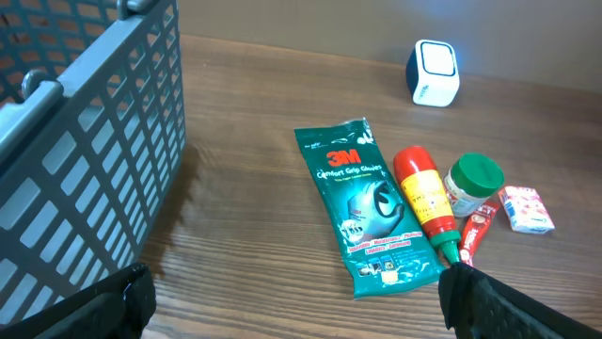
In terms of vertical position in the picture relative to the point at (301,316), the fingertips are further up.
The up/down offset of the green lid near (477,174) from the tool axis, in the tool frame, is 12.0 centimetres down.
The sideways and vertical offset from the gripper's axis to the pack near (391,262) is 11.4 centimetres right and 20.5 centimetres down.
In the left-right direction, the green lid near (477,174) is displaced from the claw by 24.5 centimetres right.
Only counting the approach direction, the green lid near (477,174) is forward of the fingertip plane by 30.9 centimetres.
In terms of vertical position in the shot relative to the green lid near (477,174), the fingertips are further down.
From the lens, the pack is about 39.0 centimetres away.
